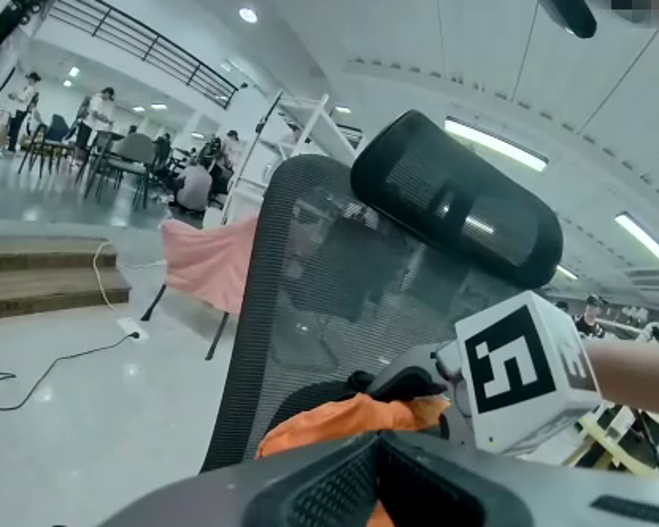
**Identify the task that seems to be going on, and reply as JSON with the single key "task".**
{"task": "handling an orange cloth at a mesh office chair"}

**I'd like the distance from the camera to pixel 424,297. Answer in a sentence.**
From where the picture was taken, pixel 424,297 is about 339 mm away.

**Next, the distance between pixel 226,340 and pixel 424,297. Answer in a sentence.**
A straight line from pixel 226,340 to pixel 424,297 would be 1437 mm long.

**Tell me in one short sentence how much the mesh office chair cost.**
The photo can't show what the chair cost.

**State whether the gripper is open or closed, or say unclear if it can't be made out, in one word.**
Unclear

